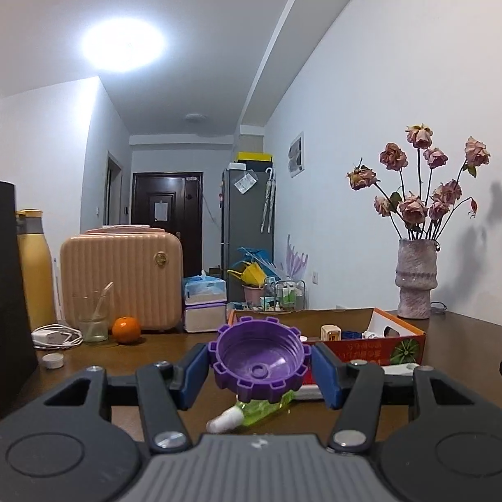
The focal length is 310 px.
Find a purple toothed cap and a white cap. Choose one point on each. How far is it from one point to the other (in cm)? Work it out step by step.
Purple toothed cap: pixel (259, 359), depth ≈ 15.5 cm
White cap: pixel (232, 417), depth ≈ 31.1 cm
Difference across the image ≈ 11.6 cm
Depth difference = 31.1 - 15.5 = 15.6 cm
Total distance = √(difference across the image² + depth difference²) = √(11.6² + 15.6²) = 19.4 cm
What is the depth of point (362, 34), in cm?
127.3
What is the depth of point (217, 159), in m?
4.684
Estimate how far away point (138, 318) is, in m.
0.664
